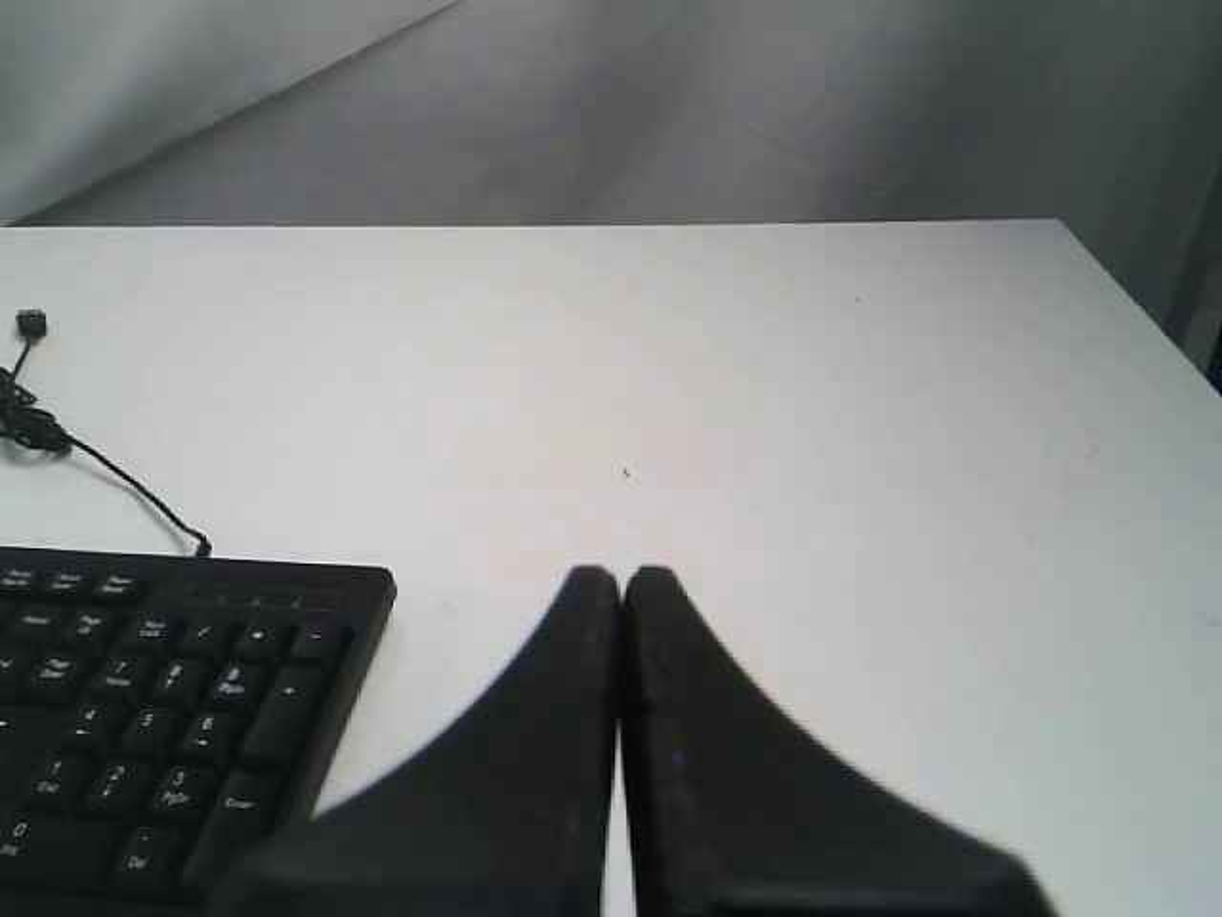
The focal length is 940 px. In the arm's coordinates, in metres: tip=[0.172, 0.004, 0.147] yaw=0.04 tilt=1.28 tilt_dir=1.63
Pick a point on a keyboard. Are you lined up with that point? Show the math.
Keyboard: at (180, 692)
Spot straight below the gripper: below the image
Offset right in the image ~ -0.143 m
Offset up in the image ~ 0.116 m
Image right, in the arm's axes = (cos(yaw), sin(yaw)) = (cos(0.04), sin(0.04)) = (0.999, 0.040)
Image up, in the arm's axes = (-sin(yaw), cos(yaw)) = (-0.040, 0.999)
Move = offset right * image right + offset up * image up = -0.143 * (0.999, 0.040) + 0.116 * (-0.040, 0.999) = (-0.147, 0.110) m
New position = tip + move = (0.172, 0.004) + (-0.147, 0.110) = (0.025, 0.114) m
Distance to move = sqrt((-0.147)**2 + 0.110**2) = 0.184 m
Lined up (within 0.02 m)? 0.184 >= 0.02, so no
